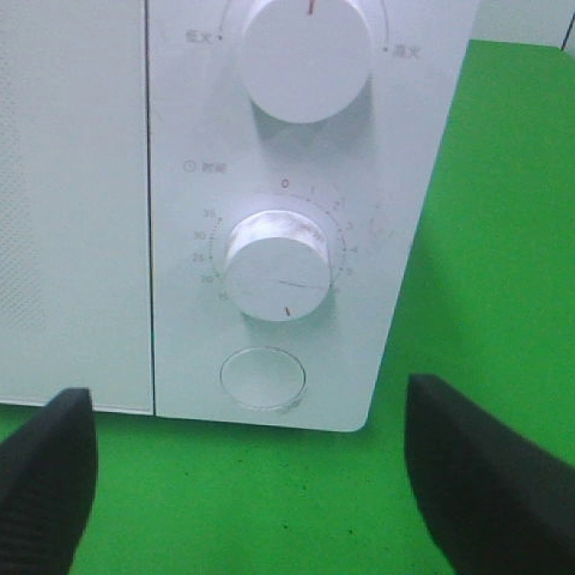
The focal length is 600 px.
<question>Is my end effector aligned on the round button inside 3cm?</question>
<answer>No.</answer>
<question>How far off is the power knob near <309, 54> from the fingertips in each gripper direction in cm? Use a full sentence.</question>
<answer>Measured from the fingertips in the gripper frame, the power knob near <309, 54> lies 1.9cm right, 6.8cm up and 6.8cm forward.</answer>
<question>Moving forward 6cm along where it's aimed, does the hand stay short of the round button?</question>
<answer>Yes.</answer>
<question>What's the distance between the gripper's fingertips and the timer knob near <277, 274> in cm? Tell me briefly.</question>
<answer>The timer knob near <277, 274> sits 8.6cm from the gripper's fingertips.</answer>
